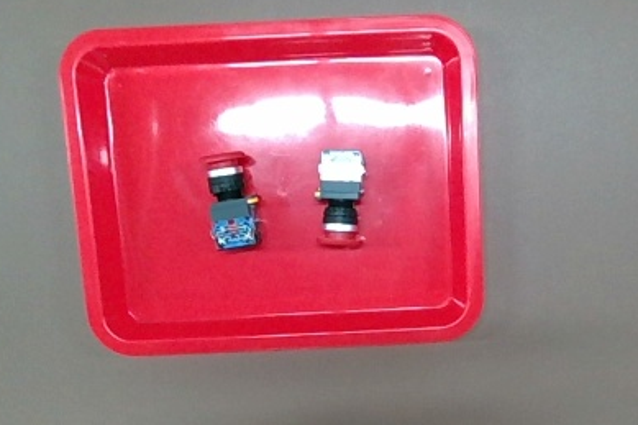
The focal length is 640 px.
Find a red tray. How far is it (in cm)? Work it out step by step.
Position in the image: (163, 97)
Edges: (75, 194), (478, 175)
Apparent size = √((478 − 75)² + (194 − 175)²) = 403 px
Real size ≈ 32.8 cm
Distance = focal length × real size ÷ apparent size = 640 × 32.8 ÷ 403 = 52.1 cm
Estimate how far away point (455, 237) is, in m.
0.545
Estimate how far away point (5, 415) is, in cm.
56.9
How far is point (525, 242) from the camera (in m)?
0.556
